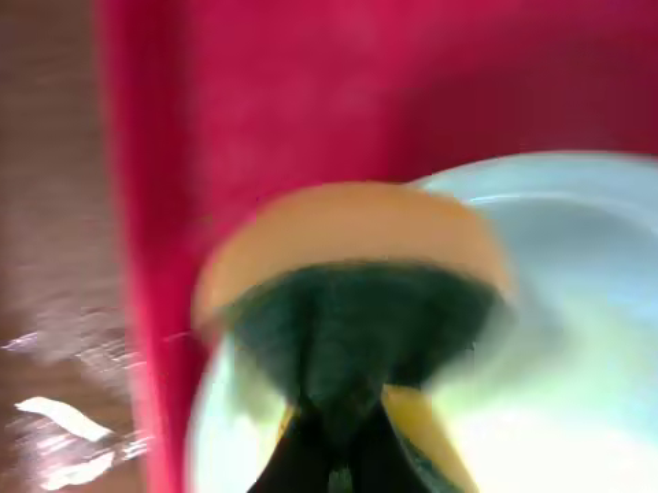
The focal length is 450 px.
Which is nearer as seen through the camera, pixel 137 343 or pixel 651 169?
pixel 651 169

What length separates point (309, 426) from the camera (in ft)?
0.240

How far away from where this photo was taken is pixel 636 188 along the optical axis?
0.366ft

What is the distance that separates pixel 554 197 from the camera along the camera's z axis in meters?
0.112

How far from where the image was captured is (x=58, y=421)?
15.1 cm

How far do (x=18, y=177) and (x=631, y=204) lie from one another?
0.564 feet

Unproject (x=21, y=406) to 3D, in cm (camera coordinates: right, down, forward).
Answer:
(-10.2, 5.3, 15.0)

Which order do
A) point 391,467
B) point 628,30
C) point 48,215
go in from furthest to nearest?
point 48,215 > point 628,30 > point 391,467

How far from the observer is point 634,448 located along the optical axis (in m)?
0.129

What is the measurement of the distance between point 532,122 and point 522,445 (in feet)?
0.309

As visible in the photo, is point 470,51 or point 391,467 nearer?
point 391,467

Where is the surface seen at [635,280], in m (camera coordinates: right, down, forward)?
(0.084, 0.009, 0.117)

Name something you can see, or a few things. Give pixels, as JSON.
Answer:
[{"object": "sponge", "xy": [351, 296]}]

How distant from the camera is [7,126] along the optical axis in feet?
0.428

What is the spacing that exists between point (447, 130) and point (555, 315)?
2.34 inches

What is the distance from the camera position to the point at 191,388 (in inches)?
5.61

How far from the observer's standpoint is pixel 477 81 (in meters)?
0.117
